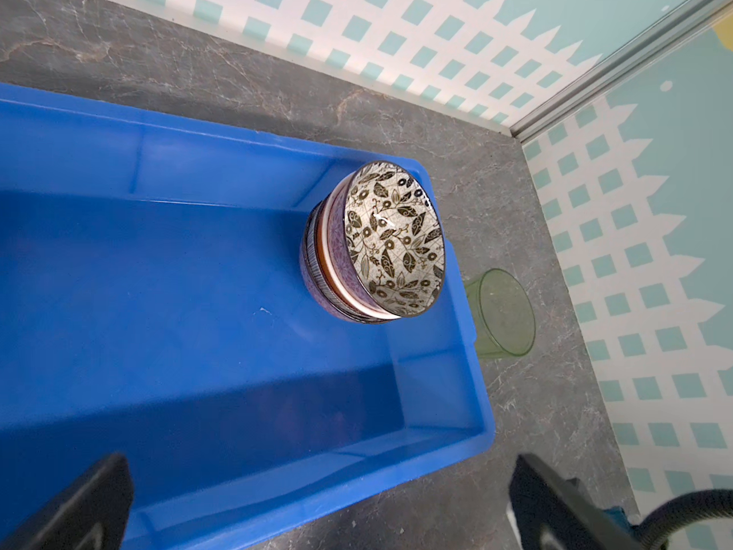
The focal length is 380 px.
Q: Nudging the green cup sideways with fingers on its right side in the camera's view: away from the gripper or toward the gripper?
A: toward the gripper
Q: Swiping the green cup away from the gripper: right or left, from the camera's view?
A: right
